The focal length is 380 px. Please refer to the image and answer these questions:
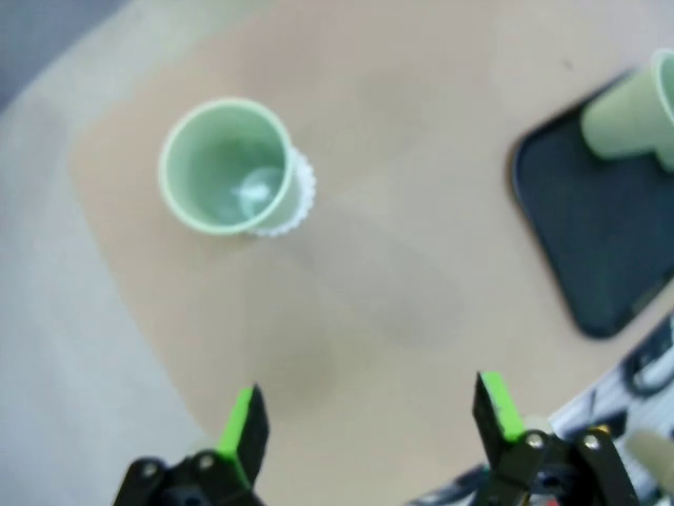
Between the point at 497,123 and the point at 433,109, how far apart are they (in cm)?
7.5

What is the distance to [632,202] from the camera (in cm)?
38.4

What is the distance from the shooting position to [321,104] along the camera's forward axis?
0.39m

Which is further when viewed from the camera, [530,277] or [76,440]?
[76,440]

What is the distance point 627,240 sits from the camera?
1.263 feet

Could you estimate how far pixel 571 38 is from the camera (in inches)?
14.84

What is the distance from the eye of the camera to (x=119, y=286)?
0.39 meters

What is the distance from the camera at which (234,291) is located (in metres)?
0.39

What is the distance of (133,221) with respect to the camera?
39.0 centimetres

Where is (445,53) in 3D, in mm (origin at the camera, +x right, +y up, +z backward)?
(123, 234, -381)

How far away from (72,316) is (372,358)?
0.50 meters

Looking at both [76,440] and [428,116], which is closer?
[428,116]

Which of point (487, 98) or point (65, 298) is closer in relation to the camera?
point (487, 98)

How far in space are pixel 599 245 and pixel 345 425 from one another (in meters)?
0.36

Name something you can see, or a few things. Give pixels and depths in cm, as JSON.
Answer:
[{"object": "cup", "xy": [223, 164], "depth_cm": 31.5}]

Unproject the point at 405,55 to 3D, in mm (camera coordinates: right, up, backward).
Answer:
(76, 227, -382)

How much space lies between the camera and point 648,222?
1.260ft

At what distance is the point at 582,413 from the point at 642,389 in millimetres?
155
